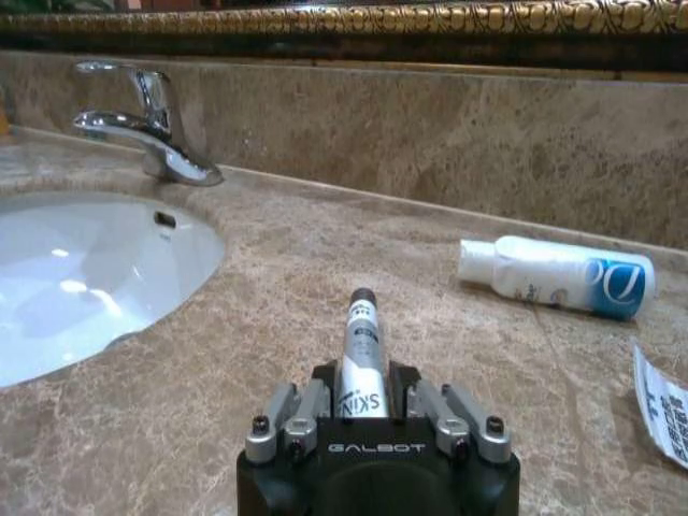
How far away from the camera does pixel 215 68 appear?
555 millimetres

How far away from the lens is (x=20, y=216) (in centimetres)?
49.9

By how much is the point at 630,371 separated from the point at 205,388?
10.89 inches

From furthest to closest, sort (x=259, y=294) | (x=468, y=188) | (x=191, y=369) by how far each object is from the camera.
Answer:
(x=468, y=188) → (x=259, y=294) → (x=191, y=369)

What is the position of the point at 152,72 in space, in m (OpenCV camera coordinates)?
(-0.269, -0.199, 0.479)

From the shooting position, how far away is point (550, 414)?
0.204 m

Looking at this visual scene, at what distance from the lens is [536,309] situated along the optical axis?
286 millimetres

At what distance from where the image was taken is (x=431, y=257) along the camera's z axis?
35.3cm

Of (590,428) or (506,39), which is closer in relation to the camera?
(590,428)

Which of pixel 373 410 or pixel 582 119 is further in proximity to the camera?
pixel 582 119

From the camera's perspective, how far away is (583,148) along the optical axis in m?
0.373

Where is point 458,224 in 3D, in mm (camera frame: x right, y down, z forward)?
(132, -36, 416)

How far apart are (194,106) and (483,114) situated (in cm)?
46.2

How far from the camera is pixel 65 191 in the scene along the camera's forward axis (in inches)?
22.08

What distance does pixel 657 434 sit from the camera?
7.17 inches

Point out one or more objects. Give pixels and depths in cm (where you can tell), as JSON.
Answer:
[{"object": "basin", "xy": [75, 269]}, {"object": "small white tube", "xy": [362, 349], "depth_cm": 21.7}]

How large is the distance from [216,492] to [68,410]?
0.108 m

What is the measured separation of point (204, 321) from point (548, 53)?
1.276ft
